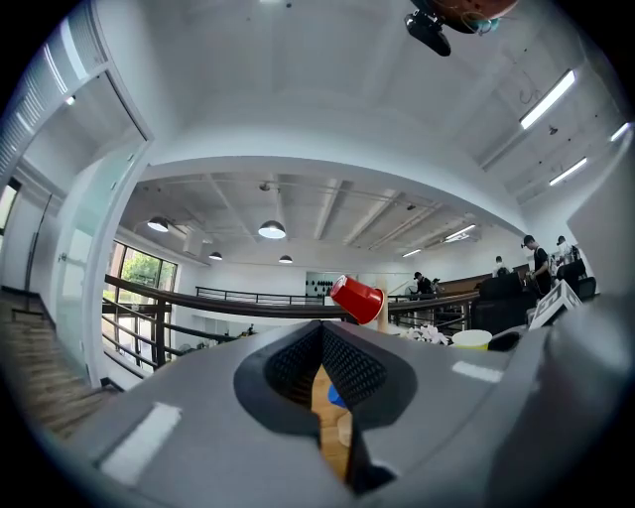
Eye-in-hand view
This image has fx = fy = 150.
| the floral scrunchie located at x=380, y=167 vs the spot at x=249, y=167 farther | no floral scrunchie in view |
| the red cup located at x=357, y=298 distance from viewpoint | 24 cm |
